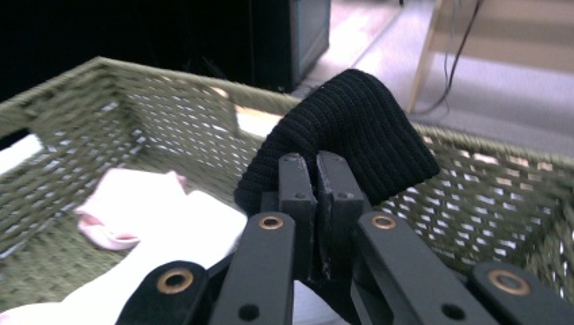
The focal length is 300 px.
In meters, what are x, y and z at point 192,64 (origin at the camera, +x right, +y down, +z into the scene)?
(-0.468, -0.490, 1.470)

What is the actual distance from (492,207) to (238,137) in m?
0.198

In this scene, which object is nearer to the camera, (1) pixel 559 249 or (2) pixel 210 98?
(1) pixel 559 249

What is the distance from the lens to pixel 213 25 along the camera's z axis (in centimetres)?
135.6

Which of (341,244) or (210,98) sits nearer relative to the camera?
(341,244)

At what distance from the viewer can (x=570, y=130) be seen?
52.64 inches

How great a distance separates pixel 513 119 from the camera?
4.673 feet

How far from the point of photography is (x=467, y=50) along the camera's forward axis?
1196 millimetres

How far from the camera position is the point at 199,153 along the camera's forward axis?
12.40 inches

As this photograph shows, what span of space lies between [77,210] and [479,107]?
5.767 ft

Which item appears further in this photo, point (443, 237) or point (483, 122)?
point (483, 122)

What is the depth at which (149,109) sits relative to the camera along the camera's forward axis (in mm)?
300

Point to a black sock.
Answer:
[352, 122]

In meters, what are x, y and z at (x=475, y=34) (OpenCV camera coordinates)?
(0.744, -0.502, 1.147)

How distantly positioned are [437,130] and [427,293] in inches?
5.82

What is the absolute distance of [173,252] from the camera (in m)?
0.243

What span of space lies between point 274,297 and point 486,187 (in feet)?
0.597

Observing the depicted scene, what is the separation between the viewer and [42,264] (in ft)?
0.820
